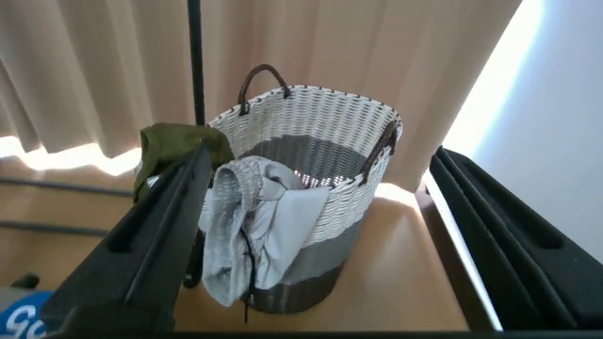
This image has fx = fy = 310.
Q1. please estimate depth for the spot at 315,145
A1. 84.7 cm

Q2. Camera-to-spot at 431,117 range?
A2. 102.5 cm

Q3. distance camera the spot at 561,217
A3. 68.4 cm

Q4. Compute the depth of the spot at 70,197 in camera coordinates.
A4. 94.5 cm

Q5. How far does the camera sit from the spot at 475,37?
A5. 86.1 cm

